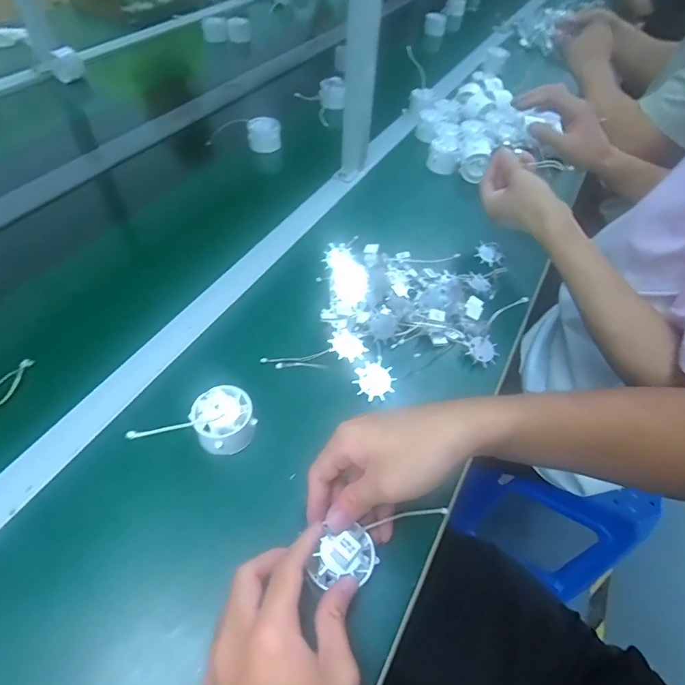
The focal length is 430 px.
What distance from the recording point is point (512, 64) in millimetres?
1149

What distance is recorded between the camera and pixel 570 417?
0.290 m

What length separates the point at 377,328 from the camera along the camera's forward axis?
0.468 metres

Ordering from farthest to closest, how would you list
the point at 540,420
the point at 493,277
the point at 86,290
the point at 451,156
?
the point at 86,290
the point at 451,156
the point at 493,277
the point at 540,420

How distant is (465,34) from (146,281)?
3.423 ft

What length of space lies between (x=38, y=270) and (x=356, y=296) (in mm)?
577

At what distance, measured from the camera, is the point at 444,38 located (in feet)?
3.787

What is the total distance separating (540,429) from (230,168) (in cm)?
73.8

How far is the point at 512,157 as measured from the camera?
52.2cm

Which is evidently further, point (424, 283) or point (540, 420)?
point (424, 283)

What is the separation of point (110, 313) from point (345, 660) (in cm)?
75.9

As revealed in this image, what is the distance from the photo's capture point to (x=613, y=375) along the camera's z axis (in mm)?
451

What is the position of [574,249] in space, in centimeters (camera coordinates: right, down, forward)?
(23.7, -9.5, 44.0)

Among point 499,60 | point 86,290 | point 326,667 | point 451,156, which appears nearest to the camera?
point 326,667

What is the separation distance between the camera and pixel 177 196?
2.748 feet

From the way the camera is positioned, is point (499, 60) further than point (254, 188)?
Yes

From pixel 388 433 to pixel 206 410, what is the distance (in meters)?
0.169

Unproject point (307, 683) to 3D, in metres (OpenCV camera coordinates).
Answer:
(-0.018, 0.175, 0.221)

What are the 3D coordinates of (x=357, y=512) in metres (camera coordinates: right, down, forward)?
(0.011, 0.120, 0.304)

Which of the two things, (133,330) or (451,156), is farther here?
(133,330)

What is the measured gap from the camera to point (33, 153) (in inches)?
35.88

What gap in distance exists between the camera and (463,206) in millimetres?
678

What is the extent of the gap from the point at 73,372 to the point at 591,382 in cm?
81.8
